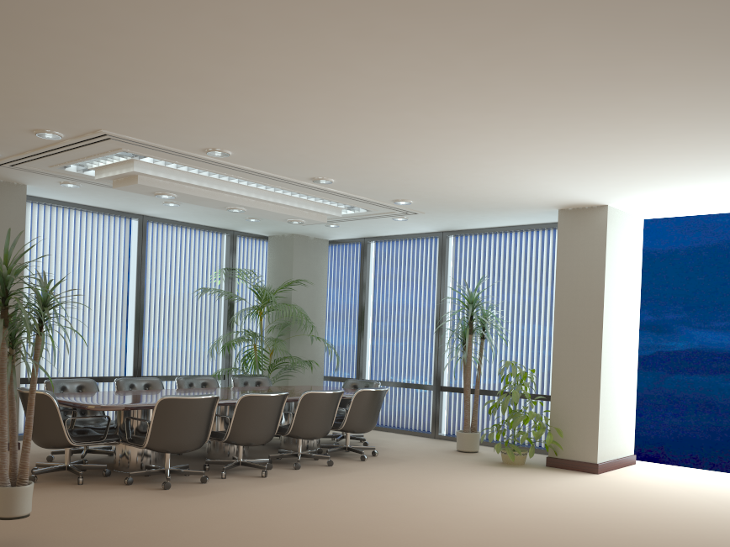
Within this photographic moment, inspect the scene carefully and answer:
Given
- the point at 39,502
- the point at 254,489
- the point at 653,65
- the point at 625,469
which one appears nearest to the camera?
the point at 653,65

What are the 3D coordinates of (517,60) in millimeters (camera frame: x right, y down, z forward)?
(866, -1199, 4349)

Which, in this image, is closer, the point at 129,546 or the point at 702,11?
the point at 702,11

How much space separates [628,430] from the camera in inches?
351

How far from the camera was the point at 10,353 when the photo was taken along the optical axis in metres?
4.80

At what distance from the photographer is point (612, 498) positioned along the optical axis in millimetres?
6883

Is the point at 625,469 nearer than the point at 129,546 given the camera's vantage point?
No

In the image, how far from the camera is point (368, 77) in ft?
15.4

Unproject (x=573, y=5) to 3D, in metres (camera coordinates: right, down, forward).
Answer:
(0.99, -1.26, 3.64)

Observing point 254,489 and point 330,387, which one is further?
point 330,387

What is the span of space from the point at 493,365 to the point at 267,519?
539 centimetres

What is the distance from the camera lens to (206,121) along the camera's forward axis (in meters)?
5.79

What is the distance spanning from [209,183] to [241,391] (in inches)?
95.9

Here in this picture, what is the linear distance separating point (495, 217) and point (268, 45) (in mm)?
5761

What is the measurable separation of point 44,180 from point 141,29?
4799 millimetres

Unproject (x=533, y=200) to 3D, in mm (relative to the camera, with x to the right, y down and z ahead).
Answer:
(1875, -804, 8372)

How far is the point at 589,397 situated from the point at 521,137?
3738 millimetres

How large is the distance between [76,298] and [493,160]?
6022 millimetres

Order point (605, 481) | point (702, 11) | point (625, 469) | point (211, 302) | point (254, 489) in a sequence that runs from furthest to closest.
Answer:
1. point (211, 302)
2. point (625, 469)
3. point (605, 481)
4. point (254, 489)
5. point (702, 11)

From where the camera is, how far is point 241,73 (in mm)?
4722

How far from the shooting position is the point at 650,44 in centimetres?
406

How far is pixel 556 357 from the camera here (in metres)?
8.68

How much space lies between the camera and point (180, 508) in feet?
19.1
